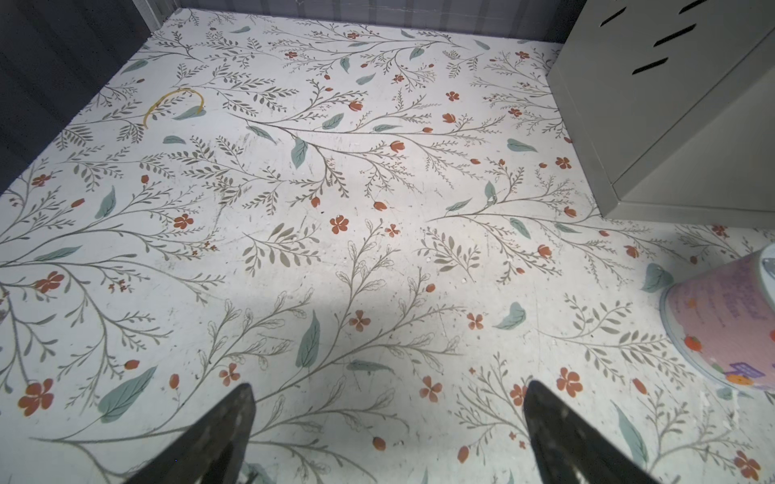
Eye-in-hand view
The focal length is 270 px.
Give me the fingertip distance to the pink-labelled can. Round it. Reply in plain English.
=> I'd put it at 22 centimeters.
